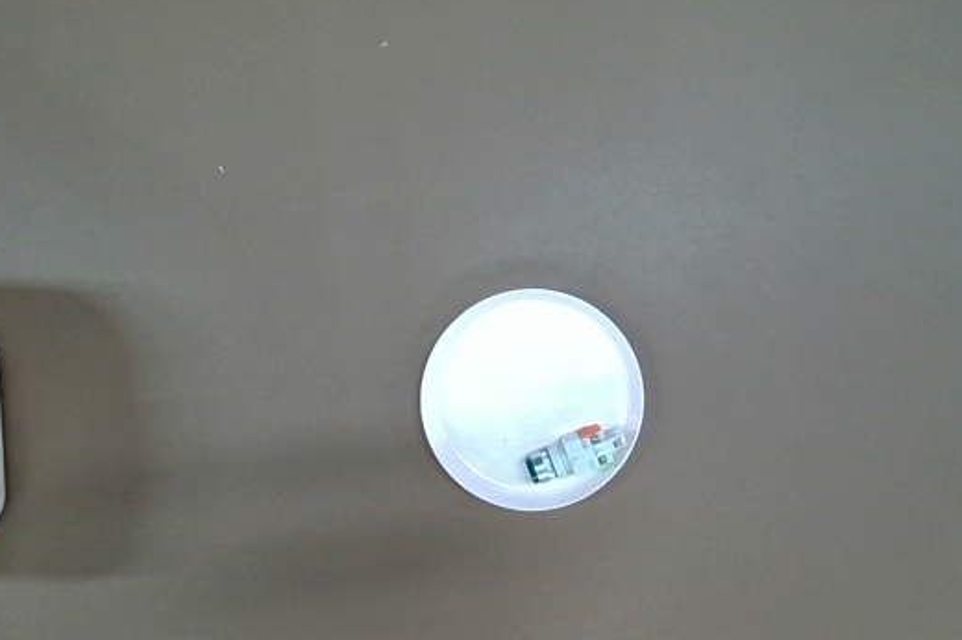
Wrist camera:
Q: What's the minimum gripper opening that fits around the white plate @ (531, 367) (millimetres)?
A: From the image, the width of the white plate @ (531, 367) is estimated at 184 mm.
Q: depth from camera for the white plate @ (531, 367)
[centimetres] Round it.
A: Relative to the camera, the white plate @ (531, 367) sits at a depth of 60 cm.
